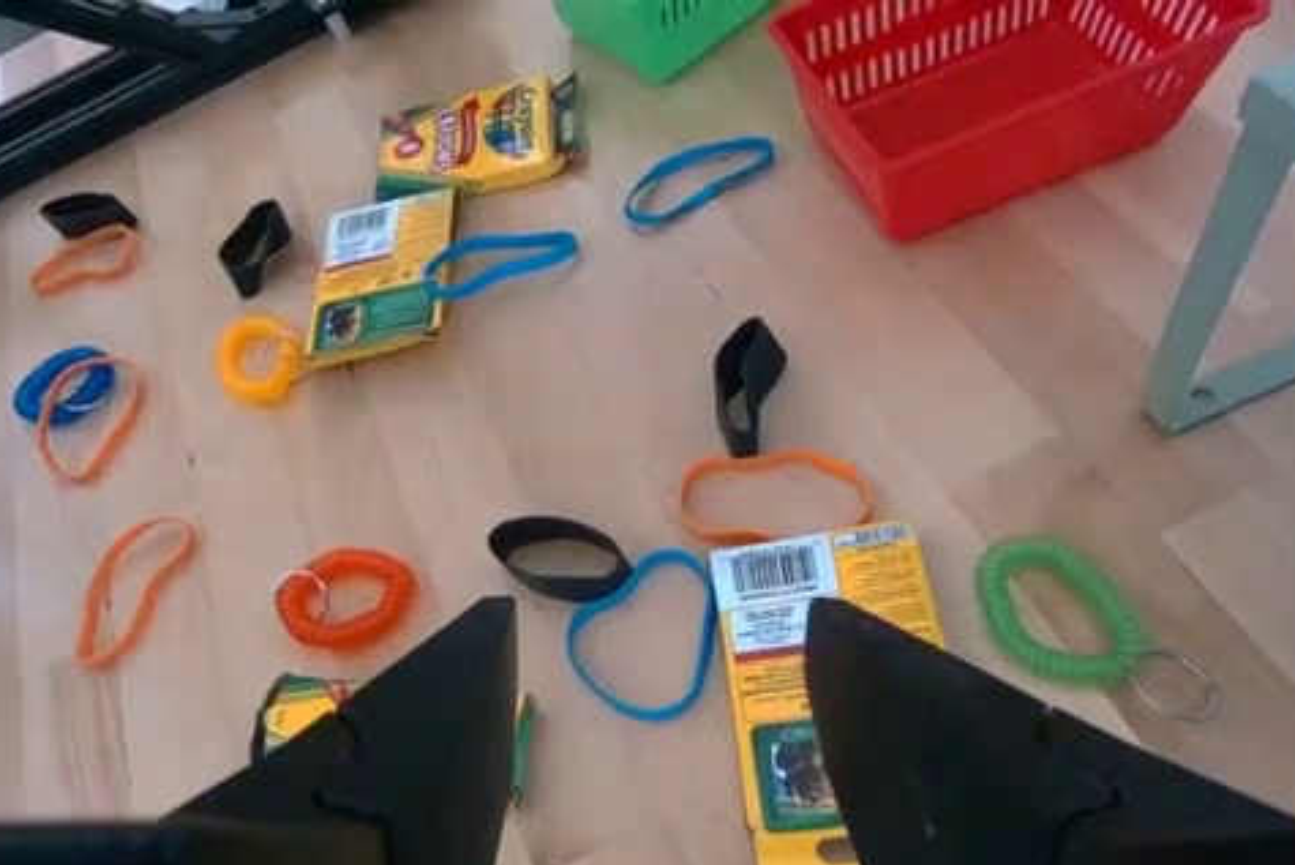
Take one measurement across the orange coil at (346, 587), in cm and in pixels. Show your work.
True size ~ 4.2 cm
Edge pixels: (346, 549), (346, 648)
Apparent size = 648 - 549 = 99 px
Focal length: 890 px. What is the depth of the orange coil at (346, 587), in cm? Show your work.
Depth = focal length * true size / apparent size = 890 * 4.2 / 99 = 37.8 cm
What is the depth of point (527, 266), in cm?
42.0
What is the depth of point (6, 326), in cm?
51.4
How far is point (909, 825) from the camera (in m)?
0.081
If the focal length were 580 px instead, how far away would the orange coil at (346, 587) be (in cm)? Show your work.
Depth = focal length * true size / apparent size = 580 * 4.2 / 99 = 24.6 cm
